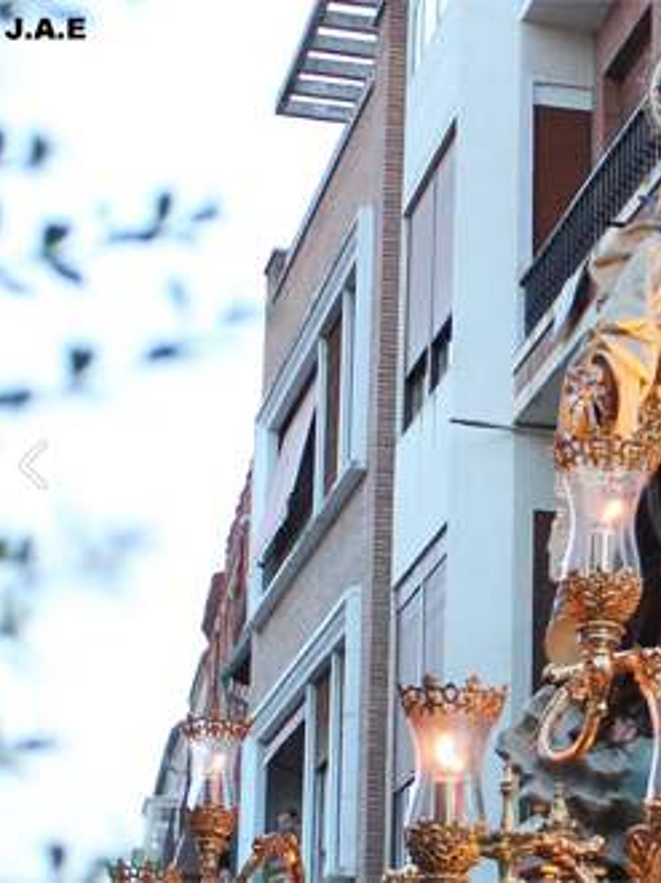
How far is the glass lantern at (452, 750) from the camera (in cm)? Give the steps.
Edge pixels: (472, 676), (472, 827)
True size ≈ 38.1 cm
Size in pixels = 827 - 676 = 151 px
Focal length ≈ 2470 px
Depth = focal length * true size / size in pixels = 2470 * 38.1 / 151 = 623.2 cm
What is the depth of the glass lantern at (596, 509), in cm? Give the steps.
Edge pixels: (603, 436), (603, 572)
True size ≈ 35.5 cm
Size in pixels = 572 - 436 = 136 px
Depth = focal length * true size / size in pixels = 2470 * 35.5 / 136 = 644.7 cm
